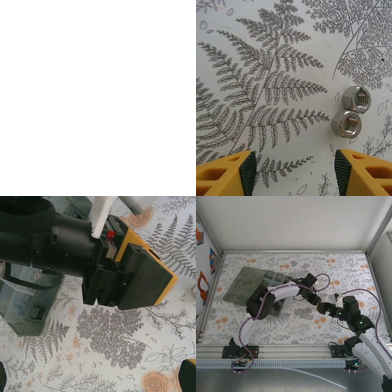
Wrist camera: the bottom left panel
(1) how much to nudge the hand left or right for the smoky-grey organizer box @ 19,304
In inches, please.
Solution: 6.1 to the left
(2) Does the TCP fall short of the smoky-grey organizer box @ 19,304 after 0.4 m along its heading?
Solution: no
